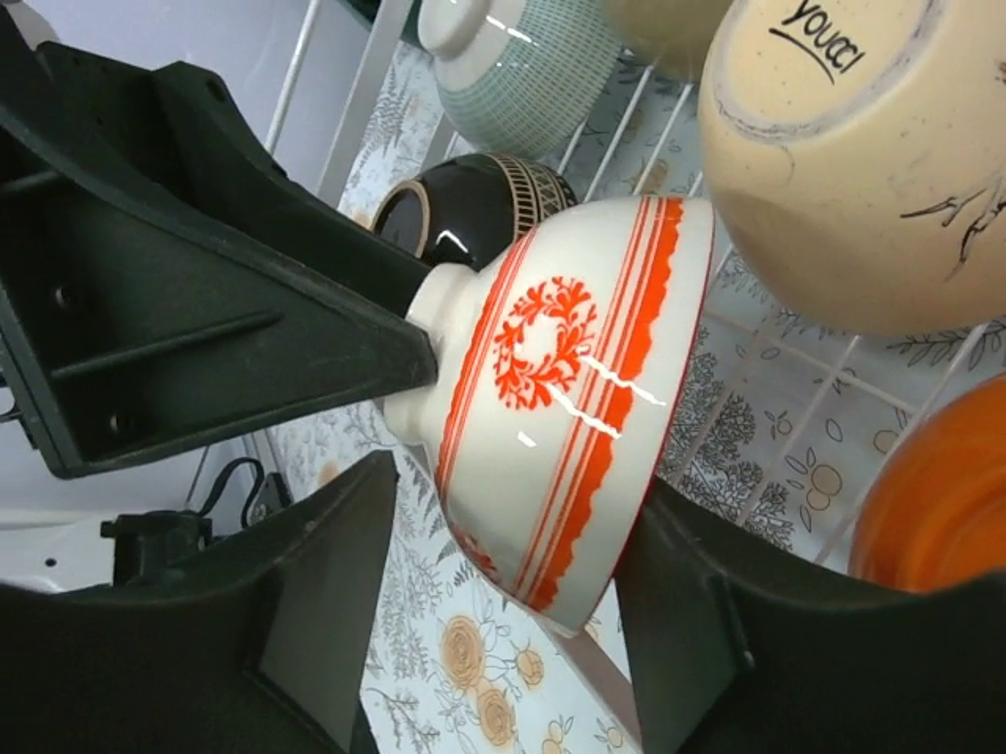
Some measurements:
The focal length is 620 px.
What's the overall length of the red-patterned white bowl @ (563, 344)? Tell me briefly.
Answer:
It's about 82 mm long.
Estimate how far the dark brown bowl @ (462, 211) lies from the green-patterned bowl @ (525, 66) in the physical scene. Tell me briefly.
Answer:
Roughly 75 mm in a straight line.
